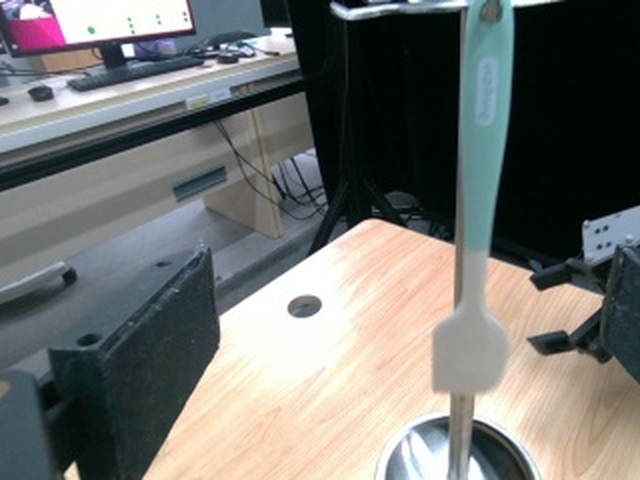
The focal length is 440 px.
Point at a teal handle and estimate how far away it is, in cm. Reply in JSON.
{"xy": [491, 37], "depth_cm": 14.6}
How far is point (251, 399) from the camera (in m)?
0.49
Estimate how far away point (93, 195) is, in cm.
129.7
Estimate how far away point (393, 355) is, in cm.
52.7
